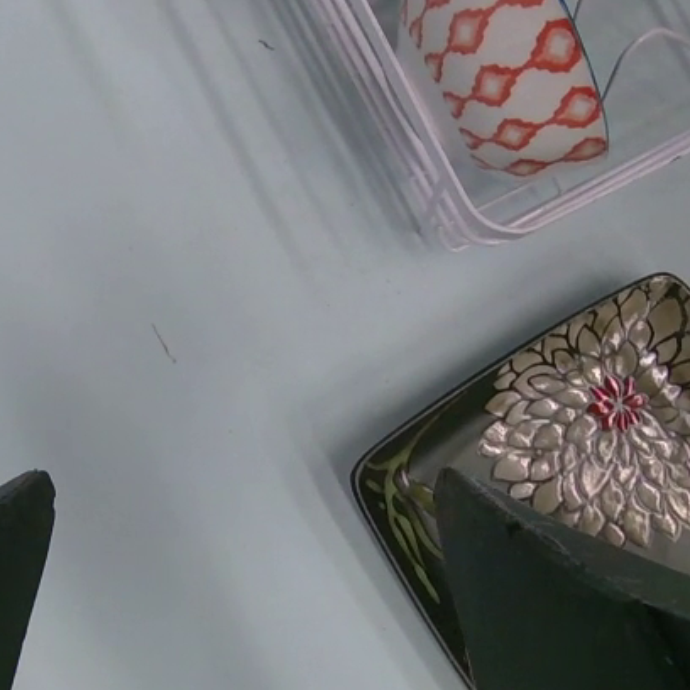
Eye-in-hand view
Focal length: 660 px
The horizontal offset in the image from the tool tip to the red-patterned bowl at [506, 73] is 10 centimeters to the right.
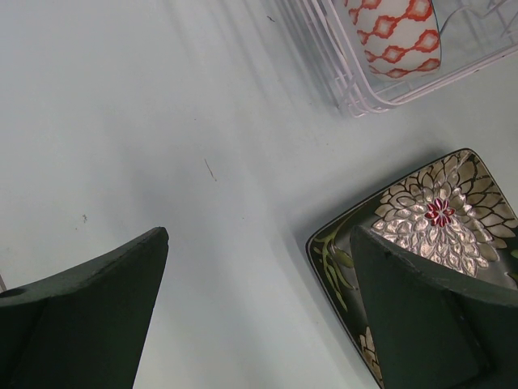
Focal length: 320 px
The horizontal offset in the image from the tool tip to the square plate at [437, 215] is 18 centimeters to the right.
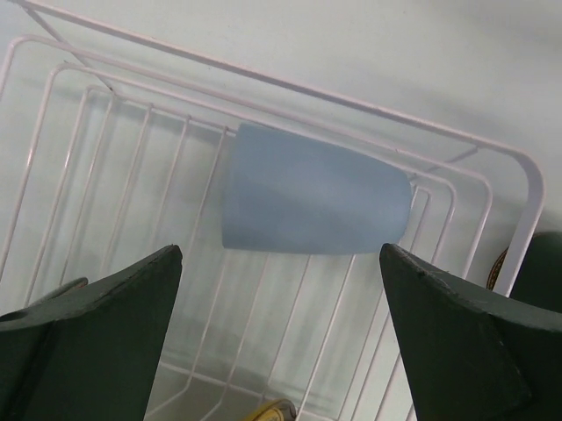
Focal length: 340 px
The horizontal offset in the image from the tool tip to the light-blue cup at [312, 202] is 2 centimeters to the right.
